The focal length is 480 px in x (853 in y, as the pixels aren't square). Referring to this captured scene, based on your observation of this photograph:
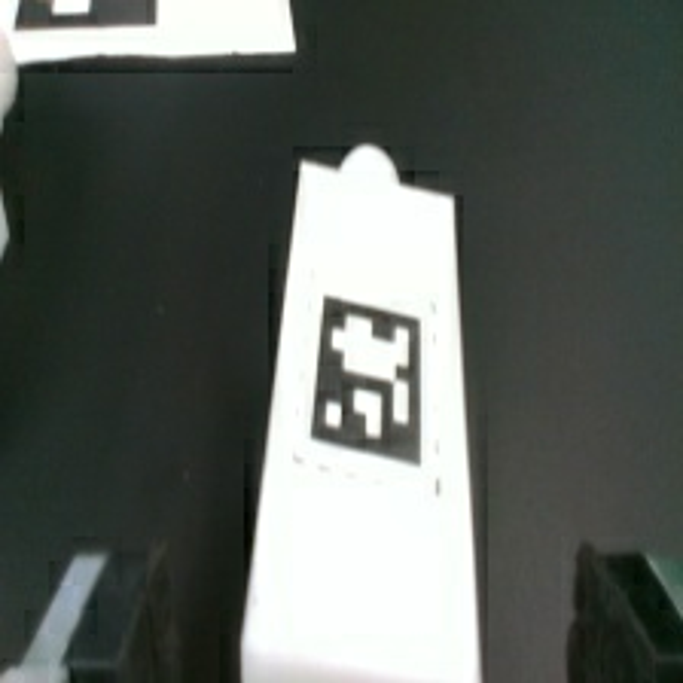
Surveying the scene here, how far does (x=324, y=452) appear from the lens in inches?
3.36

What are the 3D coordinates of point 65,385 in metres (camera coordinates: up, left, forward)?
(-0.007, 0.072, 0.123)

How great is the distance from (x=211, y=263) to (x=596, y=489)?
11.3 centimetres

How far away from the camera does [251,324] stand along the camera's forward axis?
0.137 meters

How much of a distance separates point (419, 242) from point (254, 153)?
0.077 m

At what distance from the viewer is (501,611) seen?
114mm

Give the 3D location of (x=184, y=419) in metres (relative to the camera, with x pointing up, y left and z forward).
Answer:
(-0.012, 0.041, 0.124)

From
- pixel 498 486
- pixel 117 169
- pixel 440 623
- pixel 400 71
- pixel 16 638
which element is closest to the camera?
pixel 440 623

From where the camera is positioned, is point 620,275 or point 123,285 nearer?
point 123,285

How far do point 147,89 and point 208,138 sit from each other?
0.026 meters

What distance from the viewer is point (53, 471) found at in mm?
115

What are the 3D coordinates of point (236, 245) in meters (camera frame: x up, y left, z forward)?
(0.016, 0.034, 0.147)

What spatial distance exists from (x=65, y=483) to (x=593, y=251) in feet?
0.529

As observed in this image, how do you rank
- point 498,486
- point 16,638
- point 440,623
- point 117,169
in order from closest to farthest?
point 440,623, point 16,638, point 498,486, point 117,169

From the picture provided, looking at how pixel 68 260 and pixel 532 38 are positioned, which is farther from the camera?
pixel 532 38

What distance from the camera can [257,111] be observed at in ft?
0.563

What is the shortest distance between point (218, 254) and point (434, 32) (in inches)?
4.39

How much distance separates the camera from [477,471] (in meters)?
0.127

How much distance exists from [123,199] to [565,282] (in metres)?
0.141

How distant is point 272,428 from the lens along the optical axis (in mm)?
86

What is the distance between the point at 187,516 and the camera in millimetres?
114

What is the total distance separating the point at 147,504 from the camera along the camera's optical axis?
4.49 inches

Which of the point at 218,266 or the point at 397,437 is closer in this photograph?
the point at 397,437
